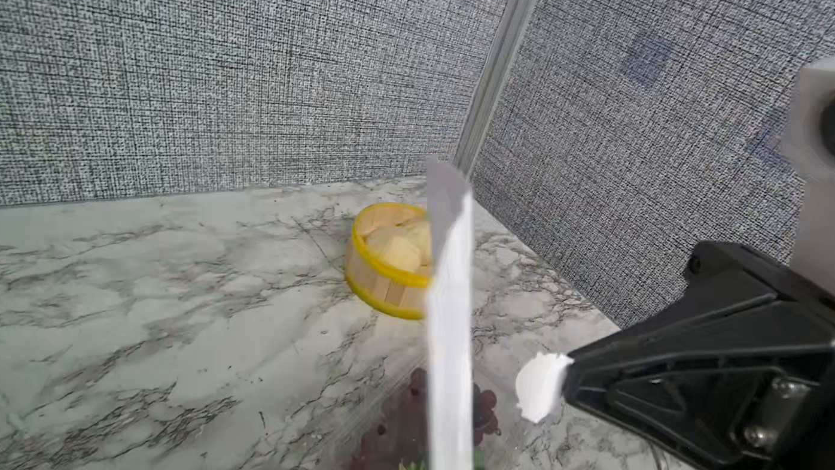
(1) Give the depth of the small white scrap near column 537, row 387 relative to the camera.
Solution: 125 millimeters
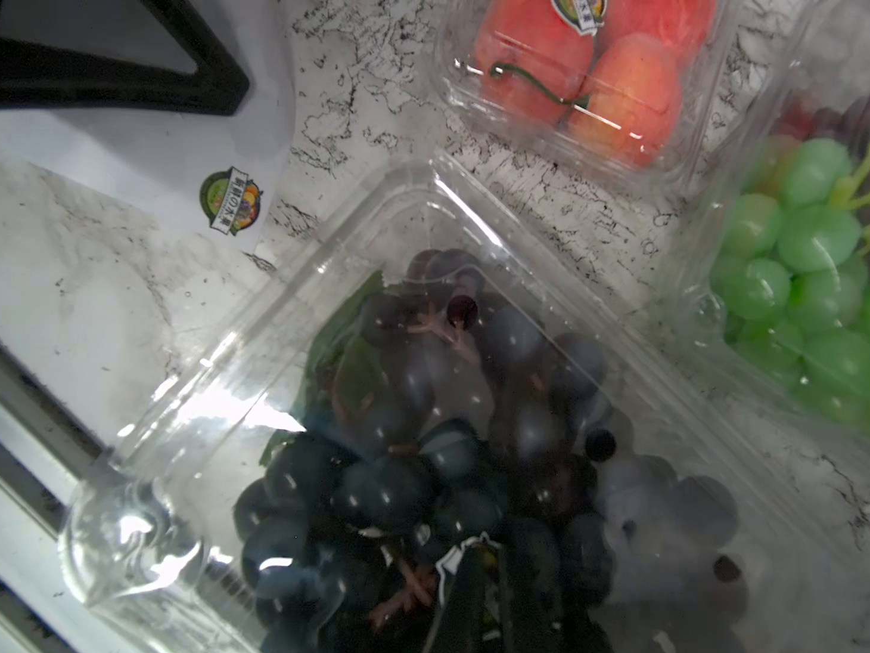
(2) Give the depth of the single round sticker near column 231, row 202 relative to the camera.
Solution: 163 millimeters
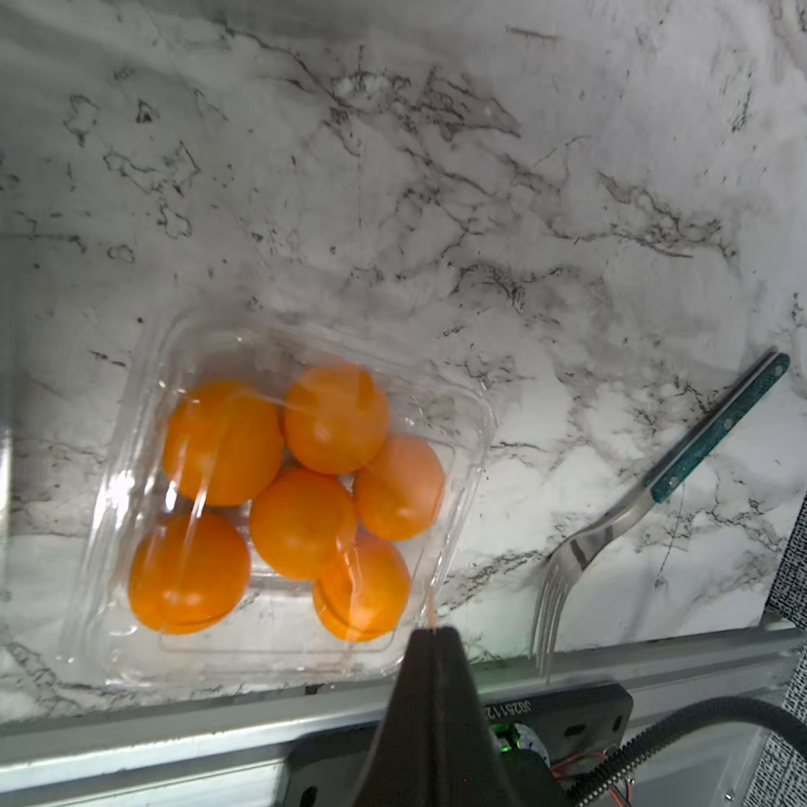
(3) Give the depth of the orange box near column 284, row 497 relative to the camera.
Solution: 143 millimeters
